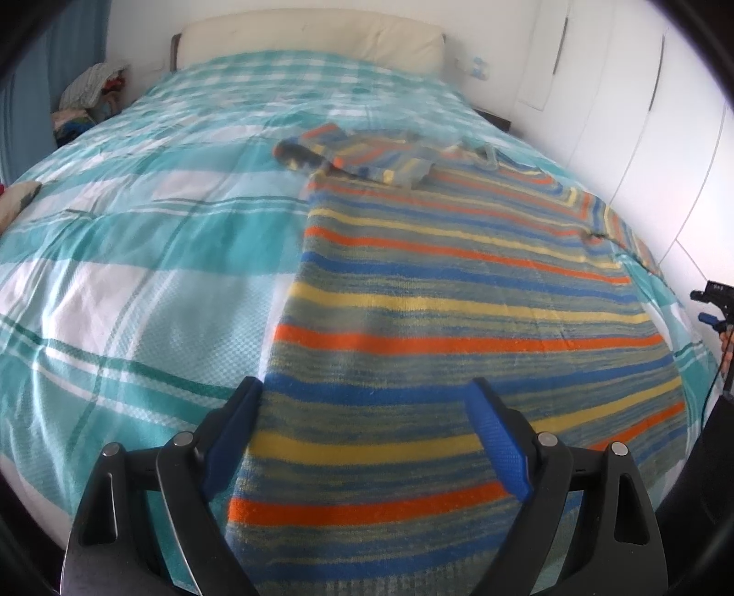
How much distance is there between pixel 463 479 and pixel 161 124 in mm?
795

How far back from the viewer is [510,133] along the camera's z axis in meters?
1.593

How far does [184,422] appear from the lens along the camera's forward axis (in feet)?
0.320

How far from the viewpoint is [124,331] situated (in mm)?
122

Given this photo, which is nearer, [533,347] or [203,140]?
[533,347]

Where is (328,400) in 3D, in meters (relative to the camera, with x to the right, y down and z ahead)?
(-0.015, 0.040, 0.115)

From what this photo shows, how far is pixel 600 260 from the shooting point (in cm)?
24.4

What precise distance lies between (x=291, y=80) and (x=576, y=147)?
149.1 centimetres

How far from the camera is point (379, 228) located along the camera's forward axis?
0.677 feet

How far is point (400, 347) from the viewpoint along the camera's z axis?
0.452 feet

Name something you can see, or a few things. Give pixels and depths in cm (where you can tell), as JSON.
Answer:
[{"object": "cream padded headboard", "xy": [312, 41]}, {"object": "teal-and-white plaid bedspread", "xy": [137, 256], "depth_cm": 16.4}]

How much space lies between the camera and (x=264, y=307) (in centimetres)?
14.6

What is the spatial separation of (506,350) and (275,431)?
127mm

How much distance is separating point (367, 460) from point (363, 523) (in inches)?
1.04

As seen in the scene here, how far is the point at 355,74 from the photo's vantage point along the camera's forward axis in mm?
1052

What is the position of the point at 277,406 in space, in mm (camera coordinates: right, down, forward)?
(-36, 43, 109)

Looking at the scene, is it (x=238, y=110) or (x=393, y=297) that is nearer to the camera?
(x=393, y=297)

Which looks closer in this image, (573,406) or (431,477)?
(431,477)
